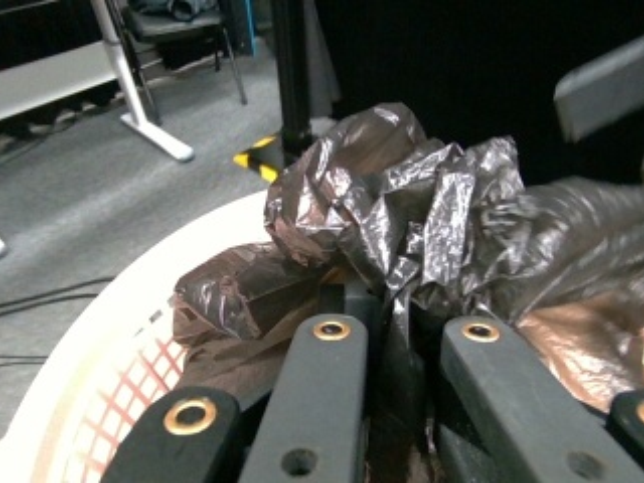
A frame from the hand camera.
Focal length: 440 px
How much distance separates the camera from the spot at (101, 238)?
Options: 5.1 ft | 18.7 ft | 9.7 ft | 35.9 ft
5.1 ft
Can you tell how far the spot at (632, 93) is from the camera?
Options: 1.1 ft | 0.6 ft
0.6 ft
What is the true 3D distance from the spot at (107, 162) to the spot at (77, 119)?
Options: 1.4 ft | 2.9 ft
1.4 ft
Is the spot at (162, 147) further back in the scene than the spot at (280, 27)?
Options: No | Yes
Yes
Estimate how far the spot at (162, 147) lies from the spot at (101, 238) in the physical scene.
Options: 1.8 ft | 1.0 ft
1.8 ft
Do you think the spot at (77, 119) or the spot at (67, 206) is closer to the camera?
Options: the spot at (67, 206) | the spot at (77, 119)
the spot at (67, 206)
